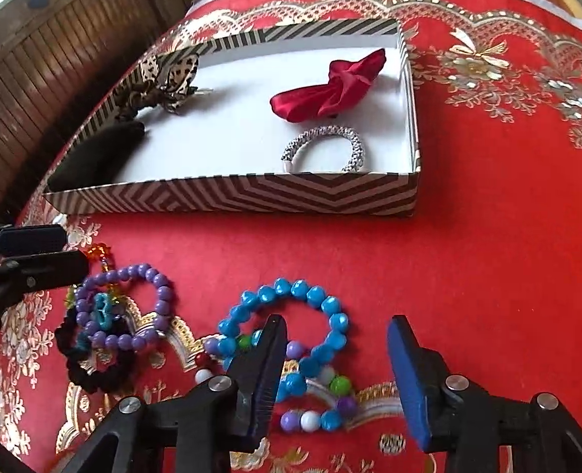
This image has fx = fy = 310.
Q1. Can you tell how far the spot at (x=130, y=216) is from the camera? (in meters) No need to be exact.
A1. 0.23 meters

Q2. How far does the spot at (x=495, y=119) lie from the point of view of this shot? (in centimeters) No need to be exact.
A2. 19 centimeters

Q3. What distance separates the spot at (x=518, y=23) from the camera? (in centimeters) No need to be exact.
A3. 23 centimeters

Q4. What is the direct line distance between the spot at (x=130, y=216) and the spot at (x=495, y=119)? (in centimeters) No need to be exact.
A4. 30 centimeters

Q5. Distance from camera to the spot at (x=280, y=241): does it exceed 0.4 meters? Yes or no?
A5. no

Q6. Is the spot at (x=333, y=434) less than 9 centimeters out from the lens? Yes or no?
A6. no

